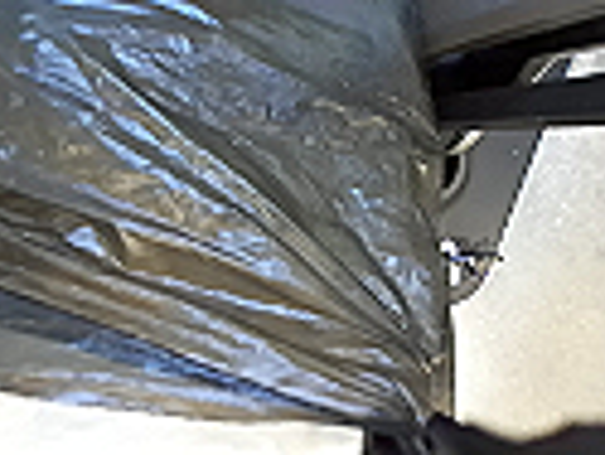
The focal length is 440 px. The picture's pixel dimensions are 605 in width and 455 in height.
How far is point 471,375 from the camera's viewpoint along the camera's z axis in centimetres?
104.6

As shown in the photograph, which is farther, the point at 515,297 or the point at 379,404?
the point at 515,297

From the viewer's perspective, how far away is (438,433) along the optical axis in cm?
12.2

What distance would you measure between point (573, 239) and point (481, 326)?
334mm

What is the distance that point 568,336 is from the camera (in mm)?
1143

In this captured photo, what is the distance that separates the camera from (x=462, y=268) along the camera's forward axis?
1.969ft

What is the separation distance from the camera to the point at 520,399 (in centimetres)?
112.3

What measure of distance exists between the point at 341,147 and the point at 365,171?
1.2 cm

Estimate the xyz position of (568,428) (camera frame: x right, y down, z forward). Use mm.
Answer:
(68, 51, 109)

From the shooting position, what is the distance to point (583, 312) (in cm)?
114.3

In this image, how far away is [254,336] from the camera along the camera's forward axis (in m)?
0.12

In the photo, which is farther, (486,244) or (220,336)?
(486,244)

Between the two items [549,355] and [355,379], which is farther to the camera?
[549,355]

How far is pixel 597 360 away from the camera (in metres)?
1.21

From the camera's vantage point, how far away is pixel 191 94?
13.0 centimetres

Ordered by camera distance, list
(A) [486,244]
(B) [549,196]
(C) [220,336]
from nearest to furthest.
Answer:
(C) [220,336], (A) [486,244], (B) [549,196]

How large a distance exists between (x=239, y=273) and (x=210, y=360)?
0.083 feet

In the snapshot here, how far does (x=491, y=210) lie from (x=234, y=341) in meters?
0.54

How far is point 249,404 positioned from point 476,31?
204 millimetres

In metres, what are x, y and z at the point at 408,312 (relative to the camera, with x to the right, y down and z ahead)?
(0.034, 0.027, 0.137)

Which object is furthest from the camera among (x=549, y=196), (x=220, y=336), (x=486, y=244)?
(x=549, y=196)

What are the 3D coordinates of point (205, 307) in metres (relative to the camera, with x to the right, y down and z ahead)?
(-0.026, 0.022, 0.122)

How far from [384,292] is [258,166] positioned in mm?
54
